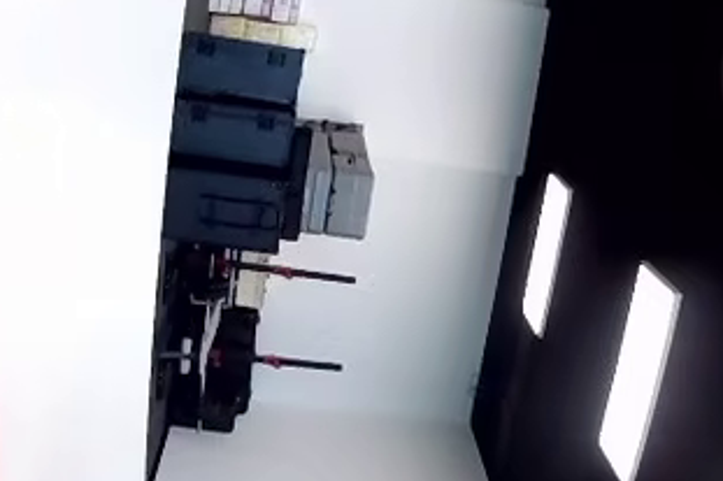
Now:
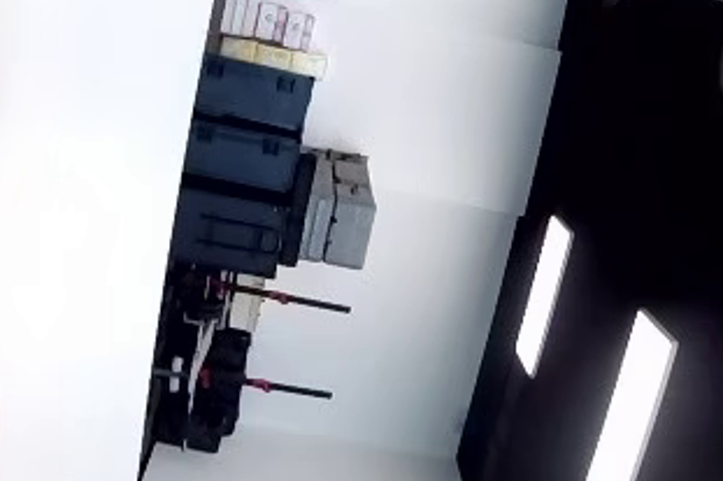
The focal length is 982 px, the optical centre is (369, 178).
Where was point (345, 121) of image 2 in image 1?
[338, 92]
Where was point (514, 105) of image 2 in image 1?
[506, 67]
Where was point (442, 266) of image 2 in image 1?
[444, 231]
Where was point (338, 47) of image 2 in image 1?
[326, 18]
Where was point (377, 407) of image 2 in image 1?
[388, 376]
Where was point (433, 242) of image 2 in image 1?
[434, 208]
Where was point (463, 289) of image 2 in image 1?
[466, 253]
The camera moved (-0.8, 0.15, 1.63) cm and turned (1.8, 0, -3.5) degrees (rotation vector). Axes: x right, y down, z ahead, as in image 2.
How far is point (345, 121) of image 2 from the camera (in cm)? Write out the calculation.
Same point in image 1: (338, 92)
Lens distortion: small
With the camera's turn undone = (338, 92) rotated by (-1.8, 0, 3.5) degrees = (342, 121)
Parallax in x = 342 - 345 = -3 px, too small to triangulate
Depth by eye ≈ 390.3 cm
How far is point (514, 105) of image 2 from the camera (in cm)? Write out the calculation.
Same point in image 1: (506, 67)
Lens distortion: small
With the camera's turn undone = (506, 67) rotated by (-1.8, 0, 3.5) degrees = (511, 107)
Parallax in x = 511 - 514 = -3 px, too small to triangulate
Depth by eye ≈ 397.0 cm
